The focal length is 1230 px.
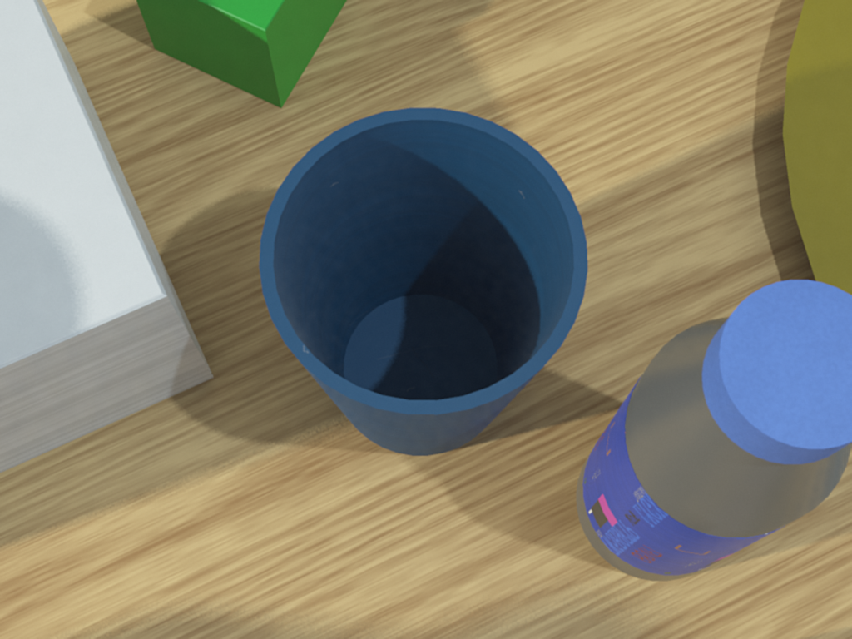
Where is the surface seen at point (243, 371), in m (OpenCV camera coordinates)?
(-0.052, 0.015, 0.350)

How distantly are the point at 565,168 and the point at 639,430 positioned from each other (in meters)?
0.140

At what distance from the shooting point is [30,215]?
0.287 meters

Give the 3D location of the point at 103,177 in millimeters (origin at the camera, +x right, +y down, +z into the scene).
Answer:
(-76, -33, 290)

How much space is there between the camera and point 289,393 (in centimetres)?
34.8

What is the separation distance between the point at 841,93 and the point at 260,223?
176 millimetres

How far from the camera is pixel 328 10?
375 mm

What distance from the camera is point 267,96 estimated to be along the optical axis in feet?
1.221

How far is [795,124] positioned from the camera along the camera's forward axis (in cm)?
36.0

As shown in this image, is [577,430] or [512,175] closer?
[512,175]

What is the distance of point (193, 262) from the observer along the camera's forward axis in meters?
0.360

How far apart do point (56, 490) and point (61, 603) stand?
0.031 metres

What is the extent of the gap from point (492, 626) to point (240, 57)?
0.575 feet

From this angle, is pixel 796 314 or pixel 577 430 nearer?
pixel 796 314

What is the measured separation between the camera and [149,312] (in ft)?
0.938

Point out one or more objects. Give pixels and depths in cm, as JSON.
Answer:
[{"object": "bottle", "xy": [725, 434], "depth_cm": 22.3}]

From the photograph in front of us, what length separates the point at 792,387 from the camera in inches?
8.21

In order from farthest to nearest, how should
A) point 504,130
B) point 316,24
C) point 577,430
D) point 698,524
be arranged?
point 316,24 → point 577,430 → point 504,130 → point 698,524
